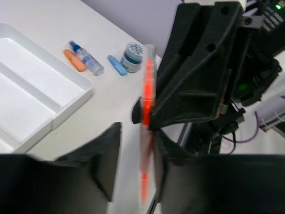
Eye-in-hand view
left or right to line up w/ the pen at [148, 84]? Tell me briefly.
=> Looks like right.
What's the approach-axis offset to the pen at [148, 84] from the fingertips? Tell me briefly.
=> Close to 0.9 cm.
